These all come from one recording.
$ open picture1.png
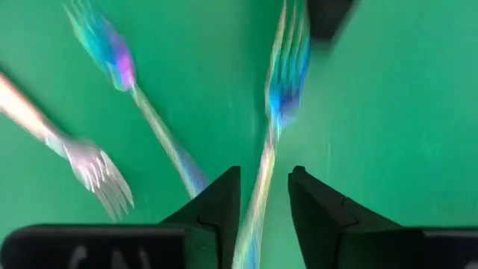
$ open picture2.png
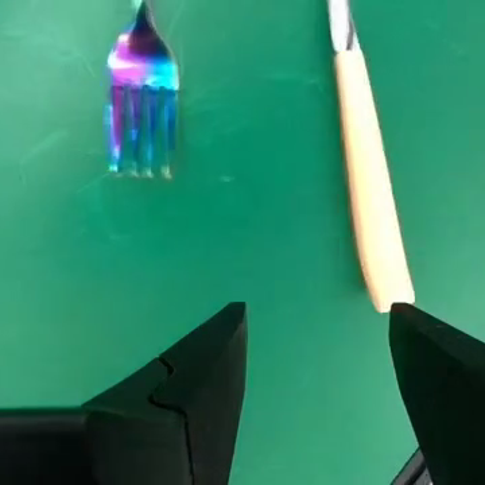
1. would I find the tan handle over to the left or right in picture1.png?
left
